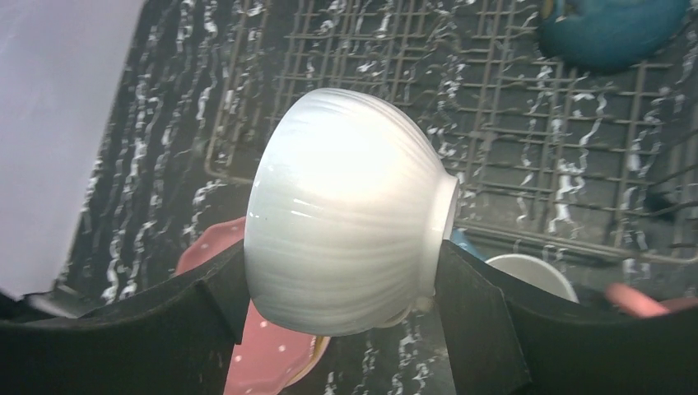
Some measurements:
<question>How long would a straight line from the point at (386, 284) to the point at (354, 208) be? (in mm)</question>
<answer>I get 33 millimeters.</answer>
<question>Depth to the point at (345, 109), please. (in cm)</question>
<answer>About 13.6 centimeters.</answer>
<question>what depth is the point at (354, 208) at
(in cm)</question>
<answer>The point at (354, 208) sits about 12.3 centimeters away.</answer>
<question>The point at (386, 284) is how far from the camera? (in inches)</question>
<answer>Close to 5.3 inches.</answer>
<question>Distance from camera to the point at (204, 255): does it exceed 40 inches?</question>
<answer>No</answer>
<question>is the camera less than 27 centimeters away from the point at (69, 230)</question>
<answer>No</answer>
